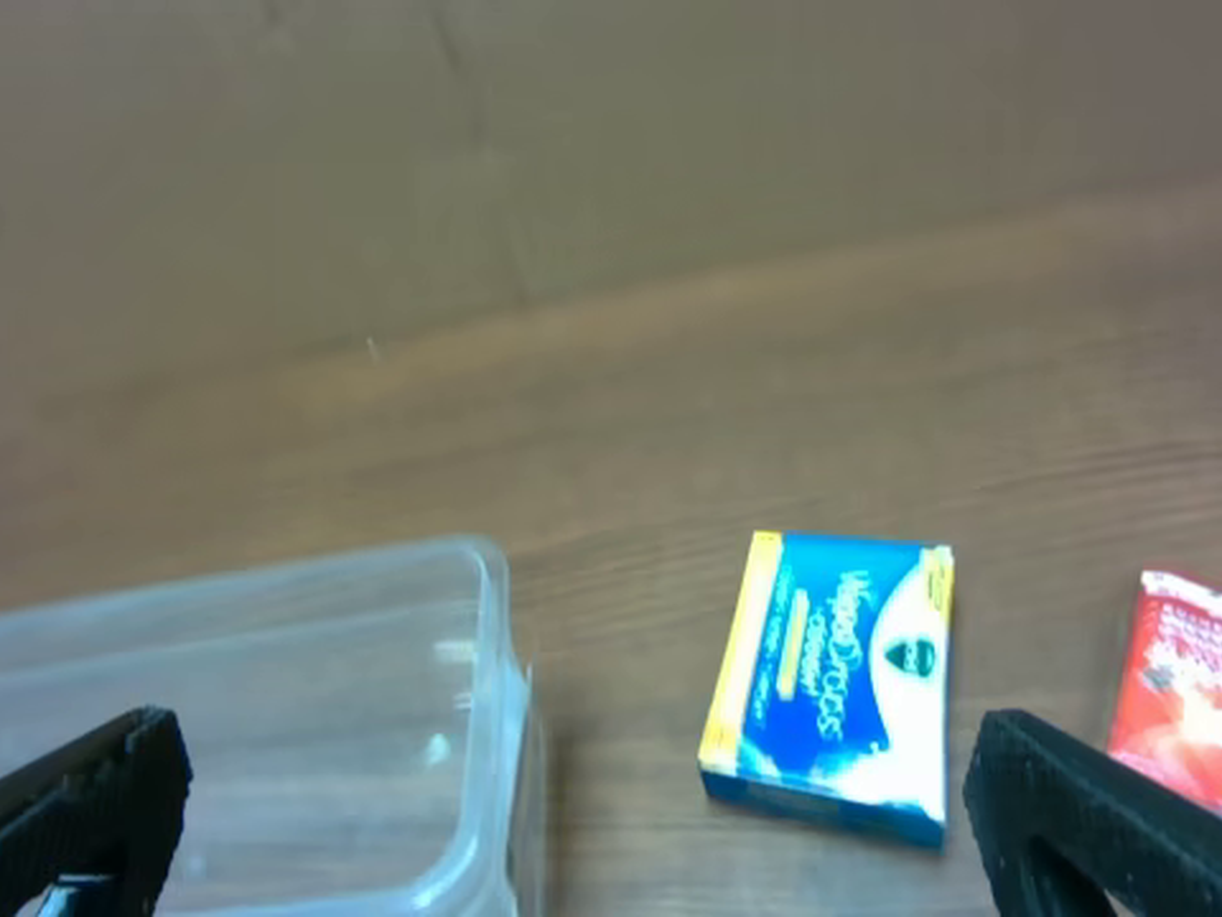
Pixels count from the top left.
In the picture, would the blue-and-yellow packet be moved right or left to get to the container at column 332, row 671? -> Left
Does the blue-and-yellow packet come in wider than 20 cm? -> No
